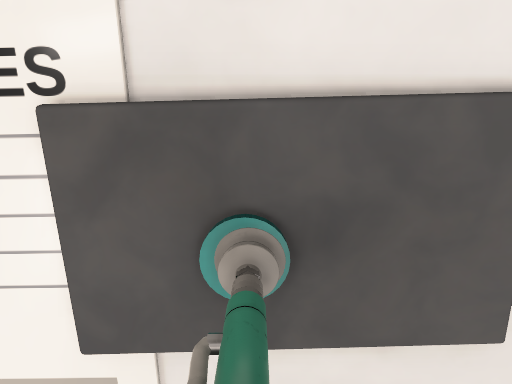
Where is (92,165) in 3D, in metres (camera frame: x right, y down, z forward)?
(-0.098, -0.016, 0.165)

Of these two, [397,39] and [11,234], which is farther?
[11,234]

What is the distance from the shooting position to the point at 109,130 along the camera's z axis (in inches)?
6.32

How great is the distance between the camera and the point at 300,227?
0.570 feet

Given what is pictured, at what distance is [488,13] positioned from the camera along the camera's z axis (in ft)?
0.53

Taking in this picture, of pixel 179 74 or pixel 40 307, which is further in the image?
pixel 40 307

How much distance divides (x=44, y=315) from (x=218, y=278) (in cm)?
14.6

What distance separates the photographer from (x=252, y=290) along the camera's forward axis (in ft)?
0.42

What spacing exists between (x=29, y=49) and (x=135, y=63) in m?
0.06

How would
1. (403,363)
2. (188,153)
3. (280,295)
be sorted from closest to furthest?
(188,153), (280,295), (403,363)

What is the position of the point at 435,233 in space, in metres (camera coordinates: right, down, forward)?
(0.114, 0.026, 0.175)

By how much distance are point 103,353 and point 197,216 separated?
122mm

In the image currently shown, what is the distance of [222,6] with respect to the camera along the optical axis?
162 millimetres

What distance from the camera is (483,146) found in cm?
16.4

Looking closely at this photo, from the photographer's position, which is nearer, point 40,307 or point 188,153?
point 188,153

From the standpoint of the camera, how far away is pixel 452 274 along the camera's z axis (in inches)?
7.14

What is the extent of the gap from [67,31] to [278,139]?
0.14 m

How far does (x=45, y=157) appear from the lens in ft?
0.54

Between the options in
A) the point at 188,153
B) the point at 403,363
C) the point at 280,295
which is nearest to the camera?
the point at 188,153

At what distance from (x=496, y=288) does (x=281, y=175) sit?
163 mm

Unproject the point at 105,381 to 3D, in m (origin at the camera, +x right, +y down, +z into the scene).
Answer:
(-0.117, 0.147, 0.214)

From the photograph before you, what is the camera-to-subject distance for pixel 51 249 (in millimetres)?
191

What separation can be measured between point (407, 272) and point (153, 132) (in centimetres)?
18.2
